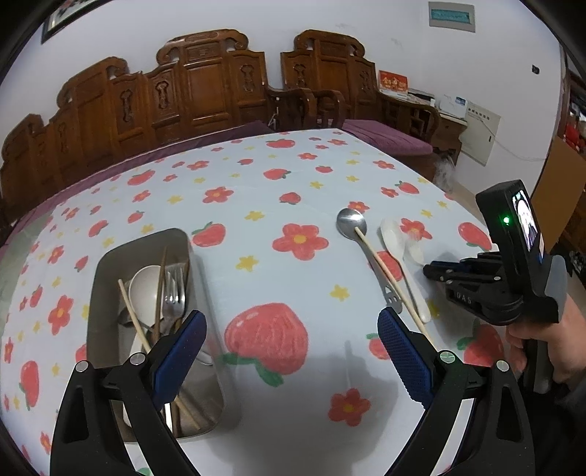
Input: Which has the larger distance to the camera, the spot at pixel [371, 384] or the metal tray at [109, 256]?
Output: metal tray at [109, 256]
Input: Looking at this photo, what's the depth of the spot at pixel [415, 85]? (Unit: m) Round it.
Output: 1.27
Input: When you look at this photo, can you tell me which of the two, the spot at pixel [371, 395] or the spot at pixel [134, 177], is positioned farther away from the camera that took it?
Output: spot at pixel [134, 177]
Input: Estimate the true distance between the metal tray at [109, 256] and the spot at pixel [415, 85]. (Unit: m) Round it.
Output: 2.11
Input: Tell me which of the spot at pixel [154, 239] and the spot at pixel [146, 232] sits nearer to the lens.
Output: spot at pixel [154, 239]
